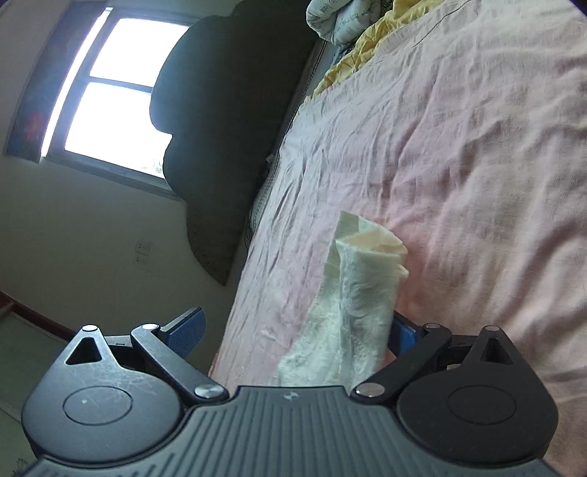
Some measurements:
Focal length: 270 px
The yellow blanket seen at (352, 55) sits 452 millimetres from the camera.
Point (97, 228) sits 1388 millimetres from the camera.
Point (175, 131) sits 1315 millimetres from the camera.
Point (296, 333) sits 315 millimetres from the camera.
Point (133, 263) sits 1471 millimetres from the camera.
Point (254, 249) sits 771 millimetres from the camera.
